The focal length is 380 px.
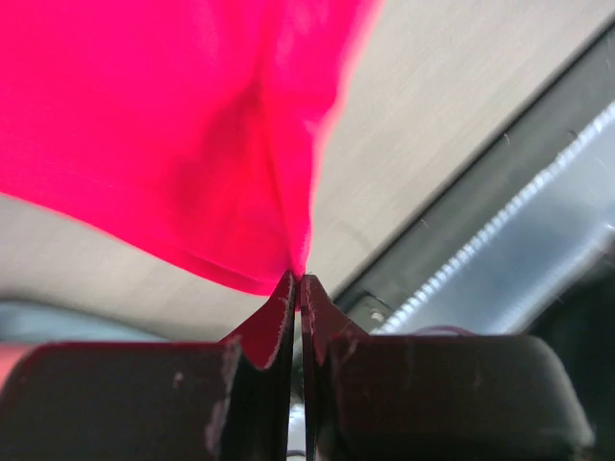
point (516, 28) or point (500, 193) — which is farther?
point (500, 193)

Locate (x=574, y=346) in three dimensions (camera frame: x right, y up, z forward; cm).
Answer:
(56.9, -24.3, 79.8)

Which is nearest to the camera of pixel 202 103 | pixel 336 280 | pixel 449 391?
pixel 449 391

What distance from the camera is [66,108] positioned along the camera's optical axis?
0.449ft

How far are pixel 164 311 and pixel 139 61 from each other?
0.540 feet

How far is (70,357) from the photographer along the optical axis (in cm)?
3.3

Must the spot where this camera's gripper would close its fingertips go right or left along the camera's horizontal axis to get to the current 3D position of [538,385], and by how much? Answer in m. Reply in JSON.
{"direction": "right", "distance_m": 0.023}

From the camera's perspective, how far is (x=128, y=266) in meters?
0.22

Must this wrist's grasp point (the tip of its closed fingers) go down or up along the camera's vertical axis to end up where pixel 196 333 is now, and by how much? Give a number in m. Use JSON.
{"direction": "down", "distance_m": 0.058}

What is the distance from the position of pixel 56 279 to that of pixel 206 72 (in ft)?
0.44

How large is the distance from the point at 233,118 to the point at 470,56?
0.600ft

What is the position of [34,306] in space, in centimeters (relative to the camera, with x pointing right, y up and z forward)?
(-14.2, -3.8, 19.3)

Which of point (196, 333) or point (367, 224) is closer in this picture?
point (196, 333)

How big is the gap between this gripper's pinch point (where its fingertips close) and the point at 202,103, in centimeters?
8.7

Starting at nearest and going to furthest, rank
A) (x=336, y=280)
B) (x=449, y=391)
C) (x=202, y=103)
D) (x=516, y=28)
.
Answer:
1. (x=449, y=391)
2. (x=202, y=103)
3. (x=516, y=28)
4. (x=336, y=280)

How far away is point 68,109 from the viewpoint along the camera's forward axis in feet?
0.45

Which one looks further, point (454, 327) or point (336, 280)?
point (454, 327)

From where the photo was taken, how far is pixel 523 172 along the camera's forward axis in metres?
0.40

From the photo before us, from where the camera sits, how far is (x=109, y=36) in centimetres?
13.1

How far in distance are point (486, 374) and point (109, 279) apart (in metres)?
0.22

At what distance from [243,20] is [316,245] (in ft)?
0.57

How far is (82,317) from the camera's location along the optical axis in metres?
0.21

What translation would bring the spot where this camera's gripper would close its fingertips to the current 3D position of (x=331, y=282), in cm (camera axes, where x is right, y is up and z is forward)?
(2.3, -2.6, 18.6)

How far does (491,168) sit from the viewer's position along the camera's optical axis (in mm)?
362

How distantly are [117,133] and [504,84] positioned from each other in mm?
287

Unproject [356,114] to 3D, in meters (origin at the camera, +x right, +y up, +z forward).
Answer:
(0.030, 0.074, 0.238)

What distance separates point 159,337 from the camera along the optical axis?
25.9 centimetres
